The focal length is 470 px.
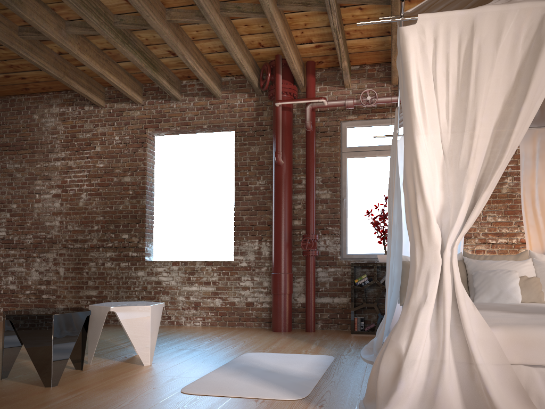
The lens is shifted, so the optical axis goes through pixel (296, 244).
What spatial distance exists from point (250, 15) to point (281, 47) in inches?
18.4

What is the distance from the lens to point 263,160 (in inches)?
245

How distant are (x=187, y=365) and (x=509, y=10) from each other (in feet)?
10.7

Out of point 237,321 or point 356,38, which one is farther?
point 237,321

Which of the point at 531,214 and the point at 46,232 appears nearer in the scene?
the point at 531,214

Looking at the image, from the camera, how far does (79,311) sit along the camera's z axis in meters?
3.35

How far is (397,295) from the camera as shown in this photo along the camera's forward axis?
4.13 m

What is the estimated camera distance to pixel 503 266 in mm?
4137

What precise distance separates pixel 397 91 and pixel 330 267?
2.36 meters

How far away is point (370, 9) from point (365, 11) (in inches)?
2.1

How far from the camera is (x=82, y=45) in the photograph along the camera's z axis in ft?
17.5

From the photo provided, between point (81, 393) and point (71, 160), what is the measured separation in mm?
4778

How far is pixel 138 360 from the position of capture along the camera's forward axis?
4.02m

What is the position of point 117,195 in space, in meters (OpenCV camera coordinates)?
(-2.53, -0.71, 6.63)

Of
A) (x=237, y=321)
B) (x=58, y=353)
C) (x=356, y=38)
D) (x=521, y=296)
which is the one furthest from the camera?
(x=237, y=321)

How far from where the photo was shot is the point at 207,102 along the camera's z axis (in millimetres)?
6414

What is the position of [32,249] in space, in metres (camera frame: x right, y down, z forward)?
(-3.85, 0.06, 6.87)

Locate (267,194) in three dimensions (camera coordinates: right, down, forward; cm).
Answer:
(-37, -66, 619)

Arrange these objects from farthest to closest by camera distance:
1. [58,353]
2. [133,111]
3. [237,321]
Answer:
1. [133,111]
2. [237,321]
3. [58,353]

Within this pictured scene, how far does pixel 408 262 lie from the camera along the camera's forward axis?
438cm

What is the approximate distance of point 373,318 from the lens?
19.1ft

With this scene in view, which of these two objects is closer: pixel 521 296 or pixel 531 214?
pixel 521 296

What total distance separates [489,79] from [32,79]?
251 inches
